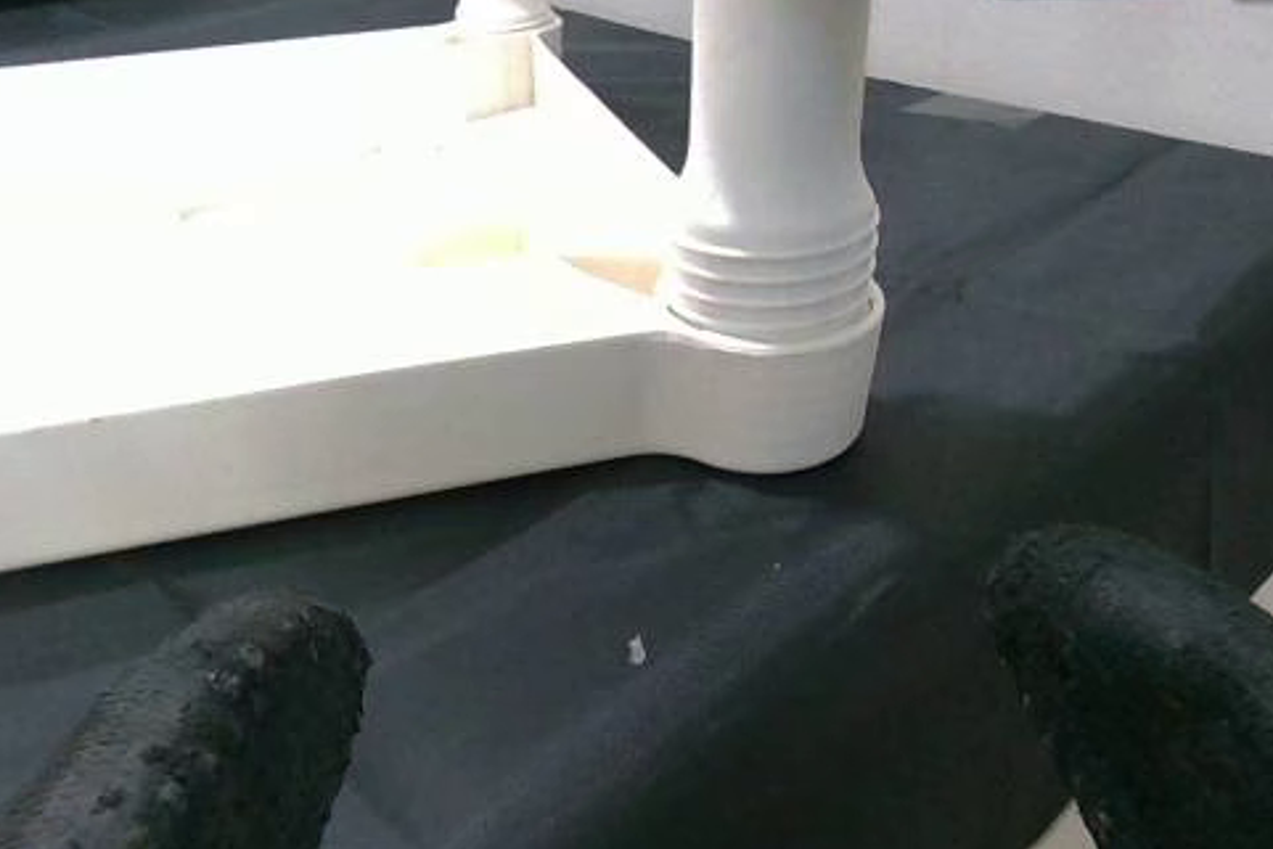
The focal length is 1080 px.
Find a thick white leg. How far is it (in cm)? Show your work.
Pixel: (776, 244)
Edge pixels: (691, 124), (857, 129)
Span in pixels = sqrt((857 - 691)**2 + (129 - 124)**2) = 166 px
Physical span ~ 3.8 cm
Depth = focal length * physical span / span in pixels = 1080 * 3.8 / 166 = 24.7 cm
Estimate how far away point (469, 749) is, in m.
0.21
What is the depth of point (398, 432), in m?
0.27
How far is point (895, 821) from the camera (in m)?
0.26
